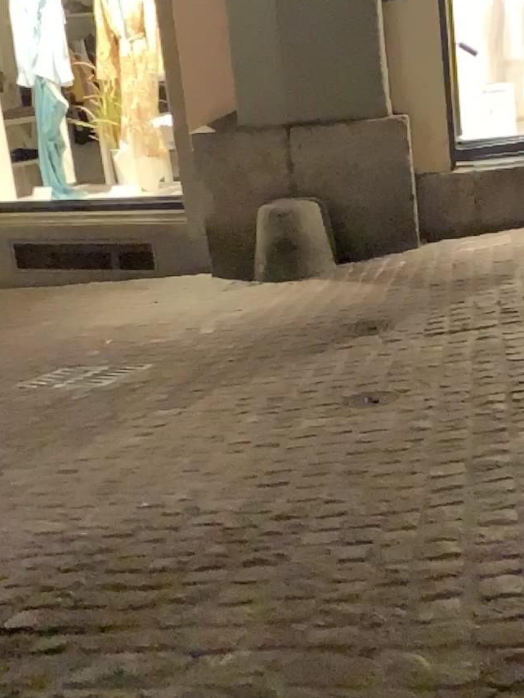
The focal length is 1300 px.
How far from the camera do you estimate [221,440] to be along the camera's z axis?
13.2 feet

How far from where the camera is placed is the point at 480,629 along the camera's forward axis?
2.44m

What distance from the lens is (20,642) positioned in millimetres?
2757

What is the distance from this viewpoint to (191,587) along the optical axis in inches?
114

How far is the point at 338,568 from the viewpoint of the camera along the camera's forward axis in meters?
2.84

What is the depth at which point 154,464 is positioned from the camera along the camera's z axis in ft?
12.8
